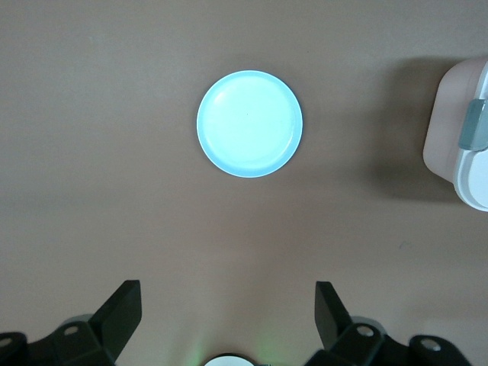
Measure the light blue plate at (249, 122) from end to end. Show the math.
Actual span ≈ 18.8 cm
Edges: (211, 161), (287, 86)
Span in the image = √((287 − 211)² + (161 − 86)²) = 107 px
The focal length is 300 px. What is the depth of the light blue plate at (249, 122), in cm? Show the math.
Depth = focal length × actual span ÷ span in the image = 300 × 18.8 ÷ 107 = 52.7 cm
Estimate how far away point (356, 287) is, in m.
0.64
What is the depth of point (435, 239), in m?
0.60
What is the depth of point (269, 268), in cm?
62.6
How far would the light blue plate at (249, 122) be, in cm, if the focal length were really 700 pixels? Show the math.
Depth = focal length × actual span ÷ span in the image = 700 × 18.8 ÷ 107 = 123.0 cm
